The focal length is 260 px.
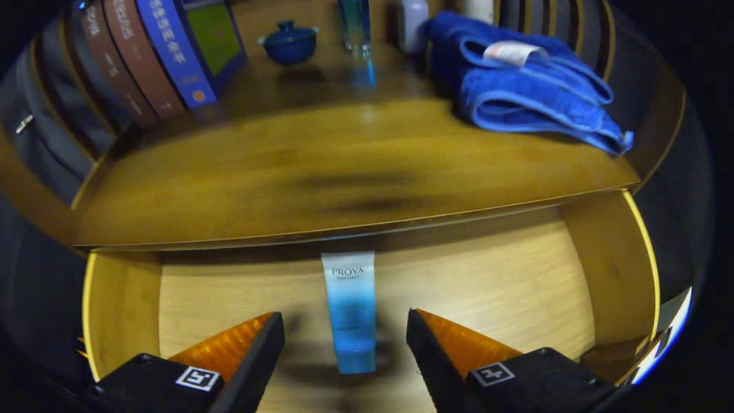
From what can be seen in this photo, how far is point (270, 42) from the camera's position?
225mm

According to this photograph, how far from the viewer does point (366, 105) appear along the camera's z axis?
193 millimetres

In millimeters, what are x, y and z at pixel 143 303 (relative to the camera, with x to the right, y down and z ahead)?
(-235, 119, 175)

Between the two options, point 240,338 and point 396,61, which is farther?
point 396,61

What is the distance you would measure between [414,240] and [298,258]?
116 millimetres

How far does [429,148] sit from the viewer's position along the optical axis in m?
0.159

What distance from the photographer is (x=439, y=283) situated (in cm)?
22.1

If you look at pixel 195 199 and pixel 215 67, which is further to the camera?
pixel 215 67

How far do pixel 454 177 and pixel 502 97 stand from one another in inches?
2.95

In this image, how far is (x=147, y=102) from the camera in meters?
0.193

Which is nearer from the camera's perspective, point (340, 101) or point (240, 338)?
point (240, 338)

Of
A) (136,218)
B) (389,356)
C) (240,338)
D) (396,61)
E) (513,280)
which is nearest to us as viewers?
(240,338)

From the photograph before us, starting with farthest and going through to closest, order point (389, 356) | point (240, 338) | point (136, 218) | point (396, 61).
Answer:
point (396, 61)
point (389, 356)
point (136, 218)
point (240, 338)

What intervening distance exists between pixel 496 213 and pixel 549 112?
10.4 centimetres

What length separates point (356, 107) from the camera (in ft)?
0.632

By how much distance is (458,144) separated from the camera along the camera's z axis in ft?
0.526

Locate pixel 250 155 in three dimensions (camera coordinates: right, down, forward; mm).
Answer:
(-81, -42, 164)

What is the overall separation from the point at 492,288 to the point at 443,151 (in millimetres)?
160

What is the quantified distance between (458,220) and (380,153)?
0.067 meters

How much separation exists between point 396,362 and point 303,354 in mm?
82

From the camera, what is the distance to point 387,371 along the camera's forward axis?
0.579ft

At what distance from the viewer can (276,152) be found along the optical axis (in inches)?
6.45

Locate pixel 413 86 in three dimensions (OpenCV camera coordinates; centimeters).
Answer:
(4.5, -12.7, 21.3)
